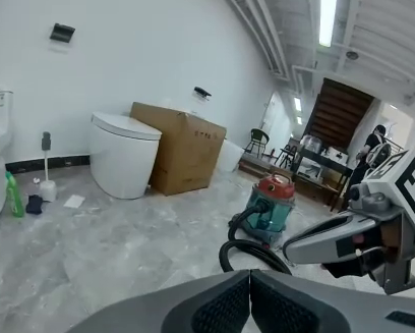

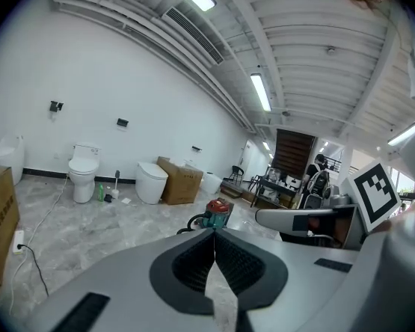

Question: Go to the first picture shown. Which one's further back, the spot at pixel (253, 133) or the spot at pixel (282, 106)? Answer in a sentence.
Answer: Comparing the spot at pixel (282, 106) and the spot at pixel (253, 133), the more distant object is the spot at pixel (282, 106).

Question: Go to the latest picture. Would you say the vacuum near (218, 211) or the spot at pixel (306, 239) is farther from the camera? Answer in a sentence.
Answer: Ranking the vacuum near (218, 211) and the spot at pixel (306, 239) by depth, the farther comes out as the vacuum near (218, 211).

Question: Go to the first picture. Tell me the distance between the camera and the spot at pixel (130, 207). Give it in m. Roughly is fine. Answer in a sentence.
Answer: In camera coordinates, the spot at pixel (130, 207) has a depth of 1.0 m.

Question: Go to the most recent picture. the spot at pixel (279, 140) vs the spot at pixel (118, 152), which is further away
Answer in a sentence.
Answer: Comparing how far the spot at pixel (279, 140) and the spot at pixel (118, 152) are from the camera, the farther is the spot at pixel (279, 140).

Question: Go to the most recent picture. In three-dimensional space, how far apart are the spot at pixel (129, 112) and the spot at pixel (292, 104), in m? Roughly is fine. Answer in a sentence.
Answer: The spot at pixel (292, 104) lies at a distance from the spot at pixel (129, 112) of about 3.6 m.

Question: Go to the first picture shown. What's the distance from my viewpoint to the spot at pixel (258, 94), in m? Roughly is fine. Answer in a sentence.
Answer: Measured from the camera, the spot at pixel (258, 94) is 3.7 m away.

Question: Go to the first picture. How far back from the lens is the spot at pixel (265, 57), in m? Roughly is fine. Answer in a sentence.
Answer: The distance between the camera and the spot at pixel (265, 57) comes out to 3.1 m.

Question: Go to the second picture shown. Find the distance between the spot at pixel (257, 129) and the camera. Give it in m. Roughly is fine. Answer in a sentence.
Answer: Looking through the camera, the spot at pixel (257, 129) is about 4.1 m away.

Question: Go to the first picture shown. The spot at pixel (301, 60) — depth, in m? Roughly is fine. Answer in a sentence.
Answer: The distance between the camera and the spot at pixel (301, 60) comes out to 2.8 m.

